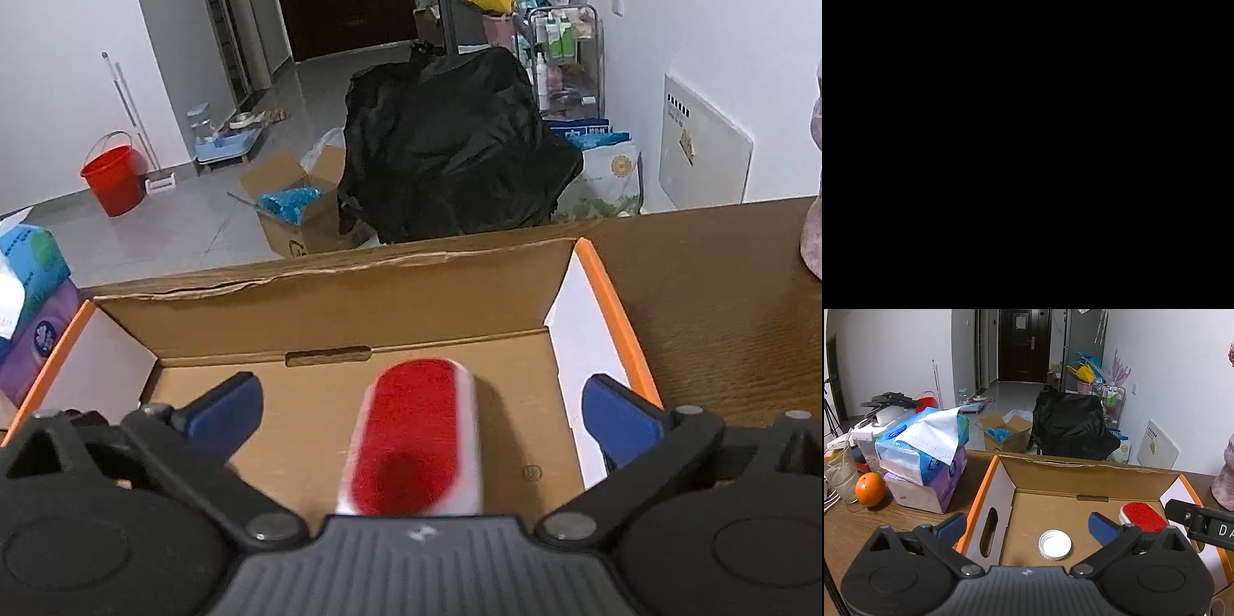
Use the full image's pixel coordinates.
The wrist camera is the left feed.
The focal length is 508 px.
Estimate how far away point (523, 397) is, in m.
0.272
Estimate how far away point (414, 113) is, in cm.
127.9
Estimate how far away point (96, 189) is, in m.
2.238
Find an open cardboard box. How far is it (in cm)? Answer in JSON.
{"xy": [328, 306], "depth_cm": 29.5}
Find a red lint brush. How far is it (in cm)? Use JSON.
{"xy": [414, 438], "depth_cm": 20.2}
